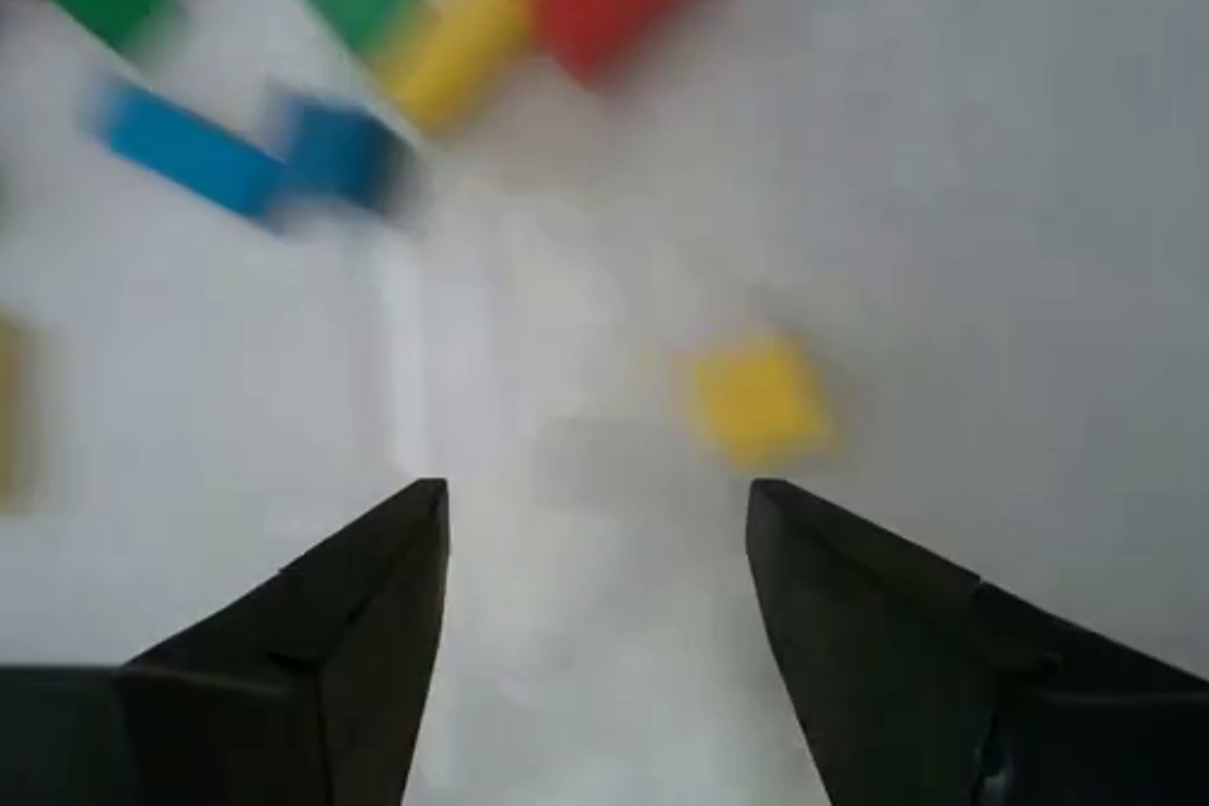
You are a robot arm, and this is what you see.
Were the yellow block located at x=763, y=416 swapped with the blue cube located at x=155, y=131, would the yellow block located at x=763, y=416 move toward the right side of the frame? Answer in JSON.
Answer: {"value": "no"}
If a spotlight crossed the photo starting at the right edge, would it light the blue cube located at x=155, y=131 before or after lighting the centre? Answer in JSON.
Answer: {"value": "after"}
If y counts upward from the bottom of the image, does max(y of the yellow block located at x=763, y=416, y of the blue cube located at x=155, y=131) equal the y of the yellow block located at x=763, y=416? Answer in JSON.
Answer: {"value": "no"}
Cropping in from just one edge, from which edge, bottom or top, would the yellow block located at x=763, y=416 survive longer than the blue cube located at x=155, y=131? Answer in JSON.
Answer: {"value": "top"}
